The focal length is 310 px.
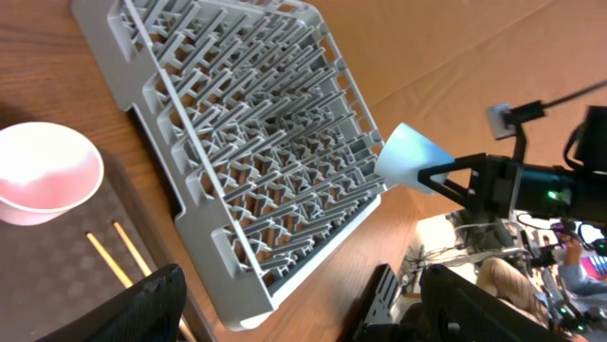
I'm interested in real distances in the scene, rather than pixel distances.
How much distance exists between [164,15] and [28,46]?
0.179 m

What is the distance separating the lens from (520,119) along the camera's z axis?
34.2 centimetres

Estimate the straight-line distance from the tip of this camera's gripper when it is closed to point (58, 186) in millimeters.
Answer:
288

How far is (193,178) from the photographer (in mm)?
360

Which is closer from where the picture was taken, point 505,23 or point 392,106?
point 505,23

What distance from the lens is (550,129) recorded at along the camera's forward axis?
0.745 metres

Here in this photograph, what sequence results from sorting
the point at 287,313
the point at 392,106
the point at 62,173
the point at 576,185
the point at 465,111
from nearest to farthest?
the point at 62,173 → the point at 576,185 → the point at 287,313 → the point at 465,111 → the point at 392,106

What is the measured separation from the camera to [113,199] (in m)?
0.346

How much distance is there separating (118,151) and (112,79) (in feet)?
0.305

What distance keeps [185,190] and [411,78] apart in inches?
28.38

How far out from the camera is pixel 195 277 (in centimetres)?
38.8

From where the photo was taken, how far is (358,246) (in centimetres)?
67.8

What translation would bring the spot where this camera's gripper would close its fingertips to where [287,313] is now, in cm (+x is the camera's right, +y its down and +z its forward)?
(-2.7, 18.5, 37.7)

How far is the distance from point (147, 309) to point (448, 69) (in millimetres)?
893

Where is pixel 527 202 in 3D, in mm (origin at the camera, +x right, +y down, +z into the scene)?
(249, 35, 342)

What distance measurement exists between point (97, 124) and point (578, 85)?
932 millimetres

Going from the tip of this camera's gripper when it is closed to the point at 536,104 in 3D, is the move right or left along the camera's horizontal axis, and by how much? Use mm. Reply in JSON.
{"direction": "right", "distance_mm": 254}

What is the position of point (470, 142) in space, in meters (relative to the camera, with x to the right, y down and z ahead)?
(0.456, -0.079, 0.847)

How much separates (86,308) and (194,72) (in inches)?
11.20

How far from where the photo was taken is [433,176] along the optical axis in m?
0.372

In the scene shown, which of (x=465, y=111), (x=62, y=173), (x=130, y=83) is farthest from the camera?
(x=465, y=111)

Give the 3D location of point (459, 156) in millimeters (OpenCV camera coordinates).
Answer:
(437, -44, 873)

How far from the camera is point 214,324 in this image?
0.385 m

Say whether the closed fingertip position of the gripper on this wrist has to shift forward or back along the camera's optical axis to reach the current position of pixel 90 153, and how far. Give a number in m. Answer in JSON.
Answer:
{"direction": "forward", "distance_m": 0.176}

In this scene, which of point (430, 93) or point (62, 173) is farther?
point (430, 93)

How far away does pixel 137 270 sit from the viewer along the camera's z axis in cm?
33.9

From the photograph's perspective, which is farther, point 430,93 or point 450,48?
point 430,93
